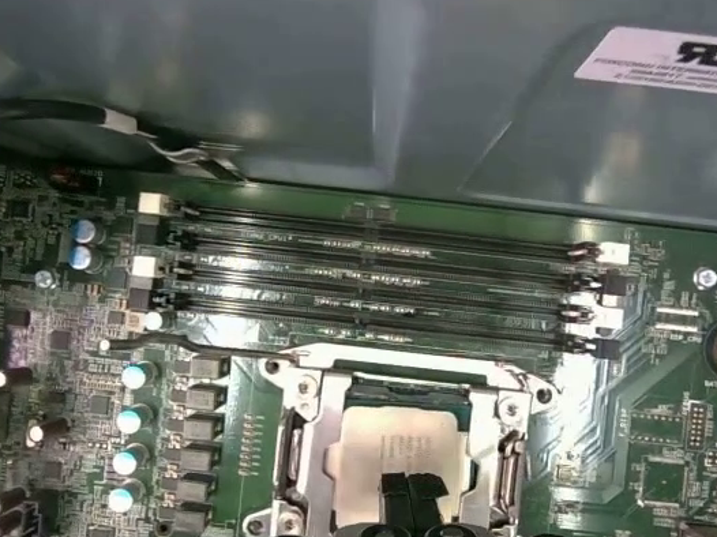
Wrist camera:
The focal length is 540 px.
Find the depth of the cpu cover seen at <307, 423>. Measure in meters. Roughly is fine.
0.18 m

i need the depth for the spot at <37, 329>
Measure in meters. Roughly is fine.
0.19 m

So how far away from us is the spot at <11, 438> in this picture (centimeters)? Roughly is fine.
19 cm

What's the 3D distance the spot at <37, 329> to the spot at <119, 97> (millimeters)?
99 mm

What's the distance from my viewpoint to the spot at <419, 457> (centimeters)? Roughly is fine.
18 cm

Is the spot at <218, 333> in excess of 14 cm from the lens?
yes

